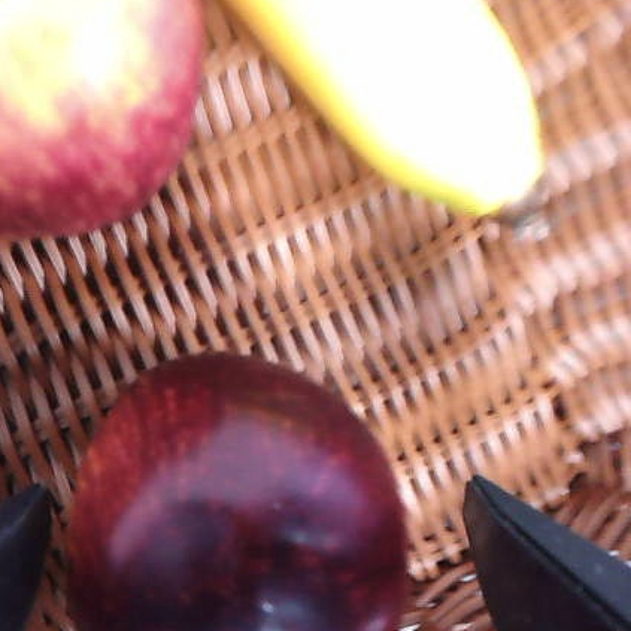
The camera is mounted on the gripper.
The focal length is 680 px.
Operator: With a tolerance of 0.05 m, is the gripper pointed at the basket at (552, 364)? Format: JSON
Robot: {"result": false}
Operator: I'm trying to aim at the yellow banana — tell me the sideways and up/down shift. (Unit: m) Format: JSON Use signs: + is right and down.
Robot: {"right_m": 0.027, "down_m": -0.075}
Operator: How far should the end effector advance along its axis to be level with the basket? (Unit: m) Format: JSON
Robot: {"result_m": 0.052}
